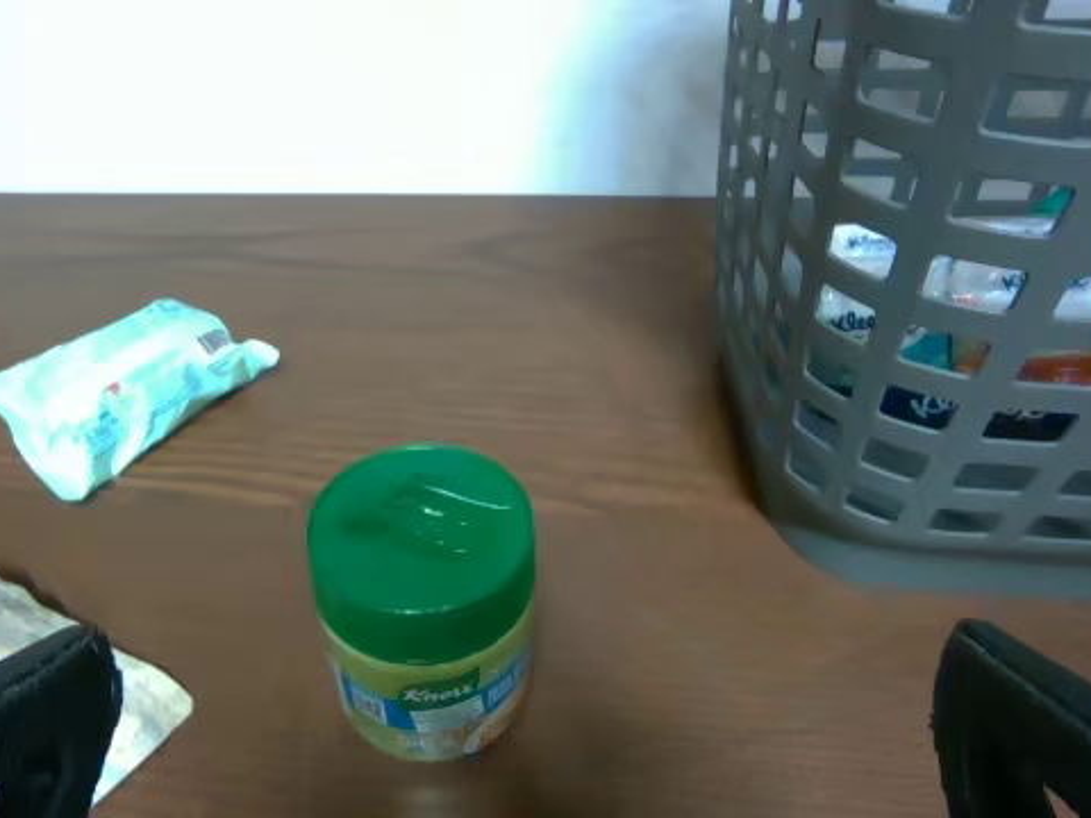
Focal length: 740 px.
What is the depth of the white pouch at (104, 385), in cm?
34.8
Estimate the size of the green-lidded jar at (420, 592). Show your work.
Actual size ≈ 9.8 cm
Edges: (420, 446), (420, 760)
Size in the image = 760 - 446 = 314 px
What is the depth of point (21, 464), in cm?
36.0
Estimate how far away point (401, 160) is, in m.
0.603
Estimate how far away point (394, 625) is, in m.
0.193
